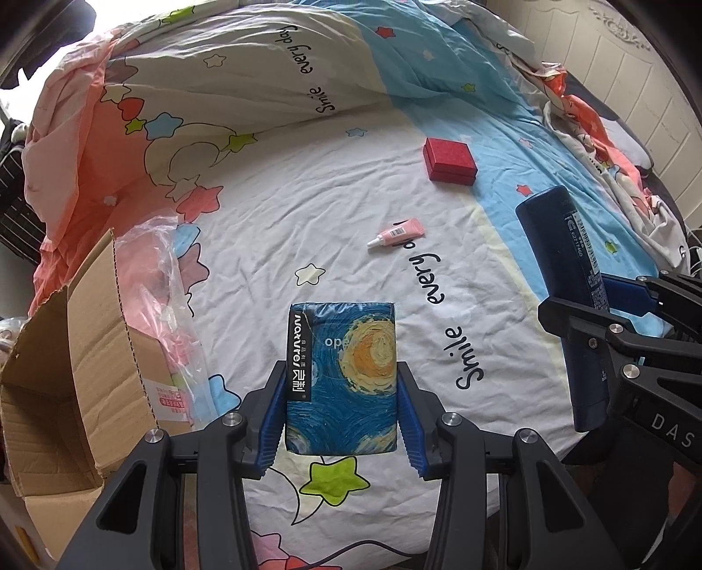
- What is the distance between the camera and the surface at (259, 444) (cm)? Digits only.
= 7.0
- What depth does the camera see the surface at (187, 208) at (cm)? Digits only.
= 36.0
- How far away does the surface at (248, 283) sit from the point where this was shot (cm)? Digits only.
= 30.2
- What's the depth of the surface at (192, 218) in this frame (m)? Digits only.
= 0.350
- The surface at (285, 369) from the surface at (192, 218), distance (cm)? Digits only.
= 34.9
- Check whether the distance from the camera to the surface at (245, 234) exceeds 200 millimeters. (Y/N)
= Y
